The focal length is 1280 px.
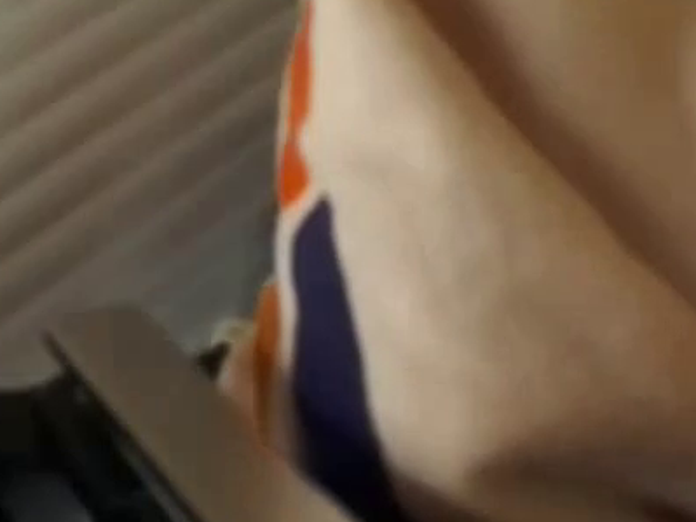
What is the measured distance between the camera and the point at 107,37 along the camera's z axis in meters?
0.165

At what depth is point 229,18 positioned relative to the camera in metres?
0.178

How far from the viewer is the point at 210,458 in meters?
0.107

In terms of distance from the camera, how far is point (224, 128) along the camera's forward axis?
17.9 cm

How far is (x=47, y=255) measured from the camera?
16.3cm

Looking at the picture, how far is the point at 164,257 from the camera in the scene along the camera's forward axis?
175 mm

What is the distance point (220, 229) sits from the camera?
0.592ft

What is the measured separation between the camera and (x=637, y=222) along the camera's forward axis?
11.3 centimetres

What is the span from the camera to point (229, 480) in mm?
104
